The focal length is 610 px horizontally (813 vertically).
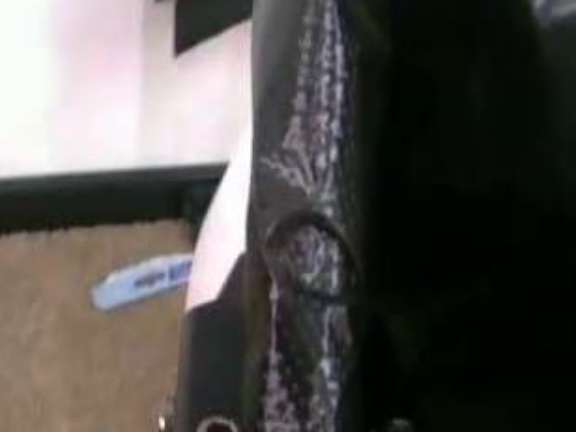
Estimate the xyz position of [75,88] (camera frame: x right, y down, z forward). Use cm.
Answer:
(-16.0, -7.1, 44.7)

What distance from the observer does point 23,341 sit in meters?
0.473

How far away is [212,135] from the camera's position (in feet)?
1.780

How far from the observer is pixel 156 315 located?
0.535 meters

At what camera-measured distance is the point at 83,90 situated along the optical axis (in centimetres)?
45.2

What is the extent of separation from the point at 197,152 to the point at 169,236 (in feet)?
0.234

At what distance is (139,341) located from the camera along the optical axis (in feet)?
1.697

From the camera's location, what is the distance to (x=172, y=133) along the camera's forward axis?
0.523 m

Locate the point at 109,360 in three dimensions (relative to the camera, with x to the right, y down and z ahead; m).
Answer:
(-0.153, 0.092, 0.498)

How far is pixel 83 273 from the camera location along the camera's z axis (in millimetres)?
524

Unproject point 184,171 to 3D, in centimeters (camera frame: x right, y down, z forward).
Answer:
(-9.7, -3.1, 56.0)

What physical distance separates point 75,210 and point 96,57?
12.7 cm

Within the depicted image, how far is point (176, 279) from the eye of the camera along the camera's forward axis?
55.7 cm

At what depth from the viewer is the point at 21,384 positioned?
0.458m
